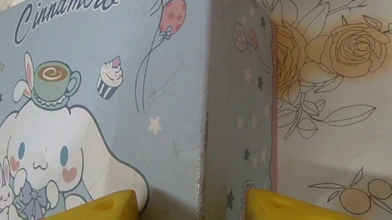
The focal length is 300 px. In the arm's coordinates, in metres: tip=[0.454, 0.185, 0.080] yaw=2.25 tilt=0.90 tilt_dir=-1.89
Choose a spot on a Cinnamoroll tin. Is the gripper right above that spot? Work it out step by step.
Cinnamoroll tin: at (96, 85)
Going straight down, the gripper lands at: (192, 204)
Gap right in the image ~ -0.033 m
Gap up in the image ~ 0.042 m
Image right, in the arm's axes = (cos(yaw), sin(yaw)) = (cos(2.25), sin(2.25)) = (-0.628, 0.778)
Image up, in the arm's axes = (-sin(yaw), cos(yaw)) = (-0.778, -0.628)
Move = gap right * image right + gap up * image up = -0.033 * (-0.628, 0.778) + 0.042 * (-0.778, -0.628) = (-0.012, -0.052) m
New position = tip + move = (0.454, 0.185) + (-0.012, -0.052) = (0.442, 0.133) m
Distance to move = sqrt((-0.012)**2 + (-0.052)**2) = 0.053 m
Lined up (within 0.02 m)? 0.053 >= 0.02, so no
